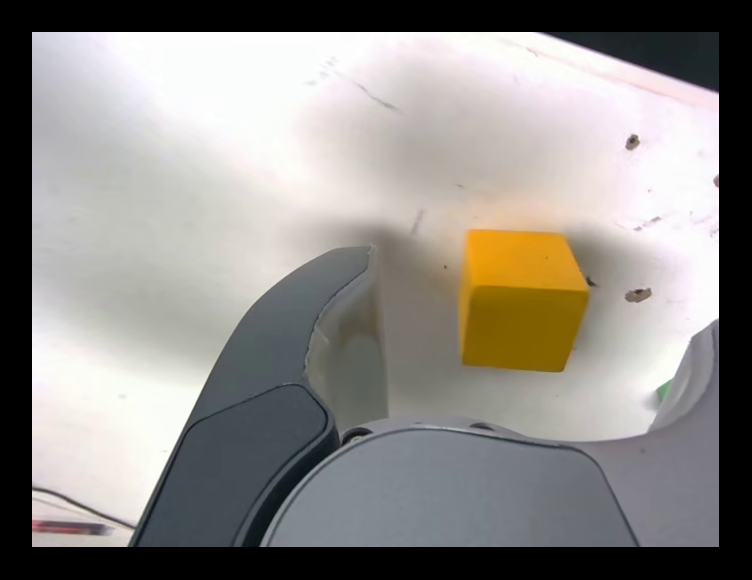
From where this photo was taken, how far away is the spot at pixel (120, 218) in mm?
Estimated at 193mm.
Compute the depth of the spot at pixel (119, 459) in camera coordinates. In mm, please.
About 331mm from the camera.
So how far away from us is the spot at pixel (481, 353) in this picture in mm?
The depth is 159mm.
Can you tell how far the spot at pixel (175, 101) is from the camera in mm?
Around 158mm.
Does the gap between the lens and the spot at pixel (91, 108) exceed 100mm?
yes
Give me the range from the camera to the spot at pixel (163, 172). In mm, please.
176mm.
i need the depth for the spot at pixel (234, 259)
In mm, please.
About 199mm from the camera.
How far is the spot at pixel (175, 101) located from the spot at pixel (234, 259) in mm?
They're about 71mm apart.
